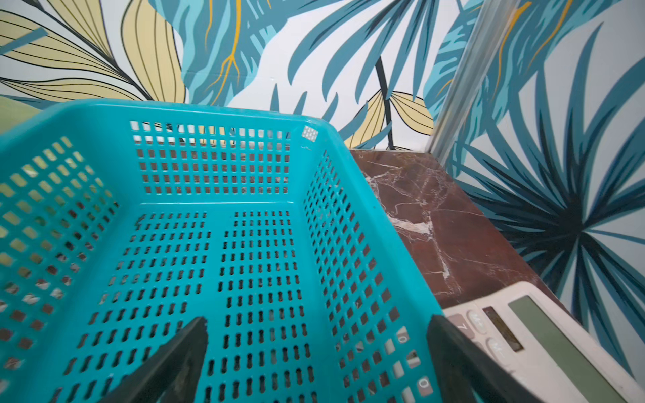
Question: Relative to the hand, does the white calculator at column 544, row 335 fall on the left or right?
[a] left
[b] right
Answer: b

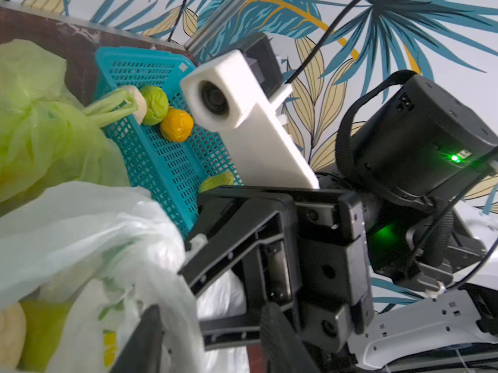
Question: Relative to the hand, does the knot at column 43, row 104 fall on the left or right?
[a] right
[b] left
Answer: b

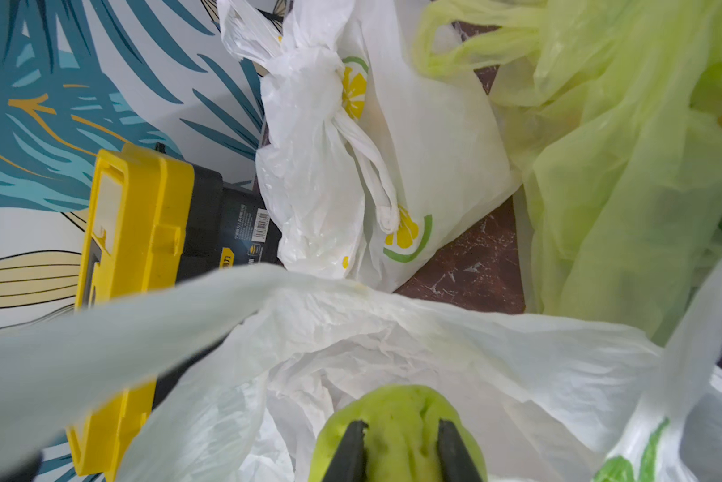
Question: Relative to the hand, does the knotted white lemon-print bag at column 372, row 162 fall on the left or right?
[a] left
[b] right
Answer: a

